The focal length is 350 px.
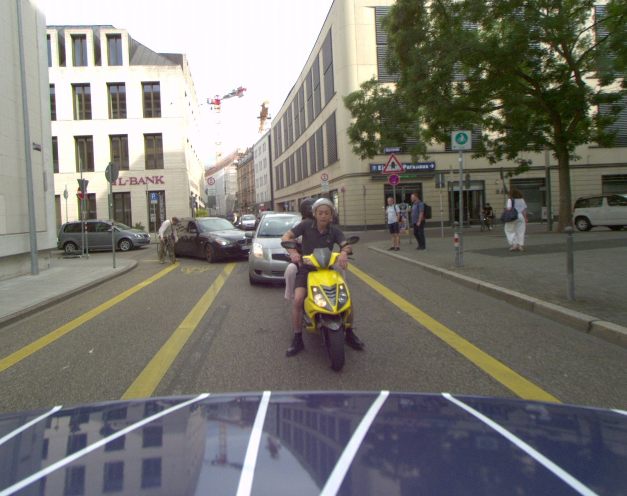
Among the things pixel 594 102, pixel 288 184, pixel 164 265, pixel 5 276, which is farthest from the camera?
pixel 288 184

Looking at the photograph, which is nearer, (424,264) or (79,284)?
(79,284)

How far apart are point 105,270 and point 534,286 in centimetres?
1093

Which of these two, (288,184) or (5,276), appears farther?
(288,184)

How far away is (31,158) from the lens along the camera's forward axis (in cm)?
883

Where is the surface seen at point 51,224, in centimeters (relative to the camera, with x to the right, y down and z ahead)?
(-814, -71, 976)

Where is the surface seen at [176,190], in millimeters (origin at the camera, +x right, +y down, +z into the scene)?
(-9839, -4046, 23400)

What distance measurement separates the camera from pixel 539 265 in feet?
29.2

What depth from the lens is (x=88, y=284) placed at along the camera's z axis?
325 inches

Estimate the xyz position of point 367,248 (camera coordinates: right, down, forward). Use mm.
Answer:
(2084, -11, 14764)

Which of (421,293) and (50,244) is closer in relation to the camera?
(421,293)

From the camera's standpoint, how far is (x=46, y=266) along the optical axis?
975 centimetres

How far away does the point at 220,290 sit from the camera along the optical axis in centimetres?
752

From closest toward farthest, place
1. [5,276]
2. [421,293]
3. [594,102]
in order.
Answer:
[421,293] < [5,276] < [594,102]

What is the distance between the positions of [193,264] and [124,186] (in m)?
15.2

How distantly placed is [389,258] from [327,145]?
72.9 feet

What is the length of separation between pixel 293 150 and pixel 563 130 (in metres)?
35.1

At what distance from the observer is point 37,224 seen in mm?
9119

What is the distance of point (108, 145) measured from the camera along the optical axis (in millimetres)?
22138

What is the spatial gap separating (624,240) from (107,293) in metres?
15.4

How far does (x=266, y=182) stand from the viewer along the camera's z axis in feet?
226

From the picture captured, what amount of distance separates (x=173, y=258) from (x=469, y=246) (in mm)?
10262

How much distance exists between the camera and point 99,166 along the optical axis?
22109mm
